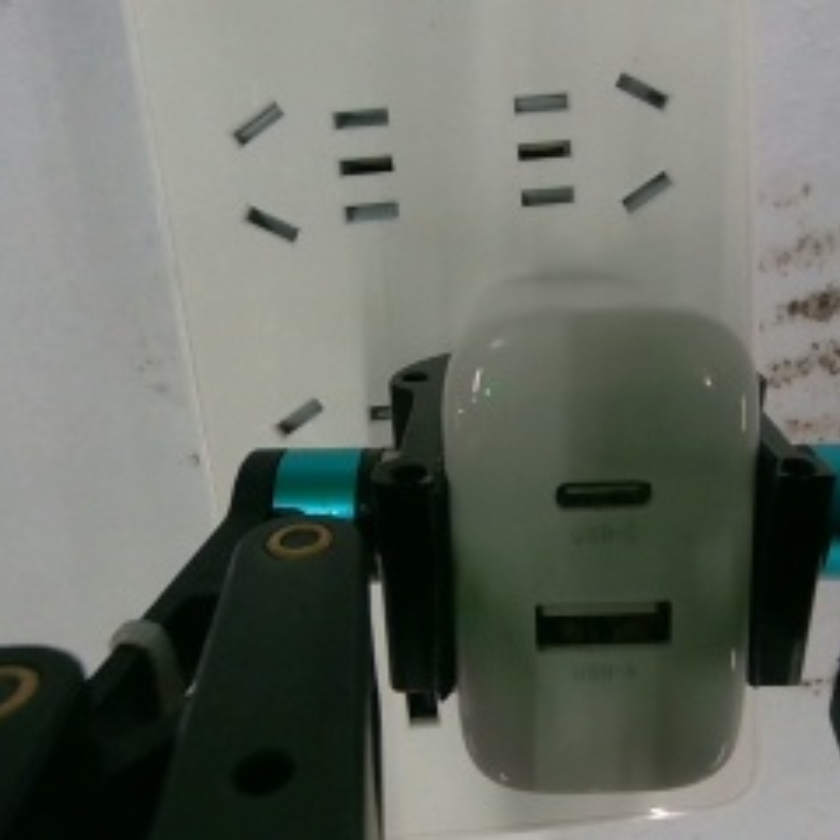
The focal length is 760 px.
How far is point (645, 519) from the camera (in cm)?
8.2
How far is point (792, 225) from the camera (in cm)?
13.8
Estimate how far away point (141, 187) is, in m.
0.134
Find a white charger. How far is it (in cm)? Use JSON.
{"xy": [603, 393], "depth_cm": 8.1}
